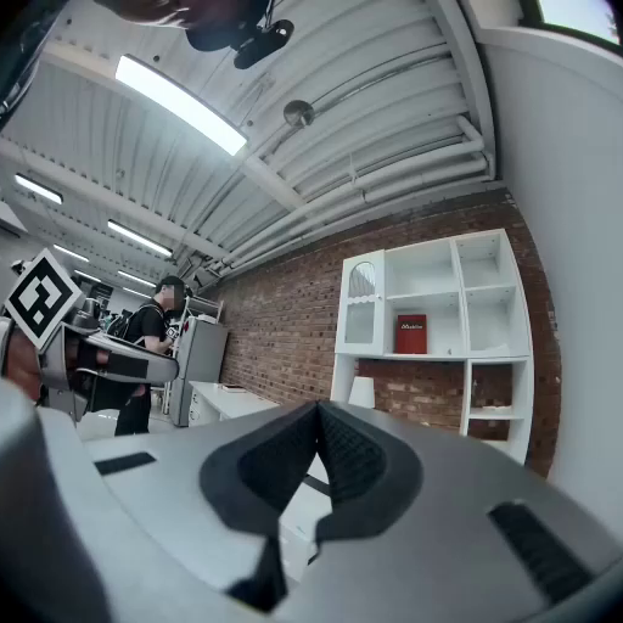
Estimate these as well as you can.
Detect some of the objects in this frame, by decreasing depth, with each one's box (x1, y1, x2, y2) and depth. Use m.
gray refrigerator: [169, 318, 228, 426], 2.284 m
red book: [395, 315, 427, 354], 1.008 m
white lamp: [348, 376, 375, 409], 0.995 m
white shelf unit: [331, 230, 533, 462], 0.743 m

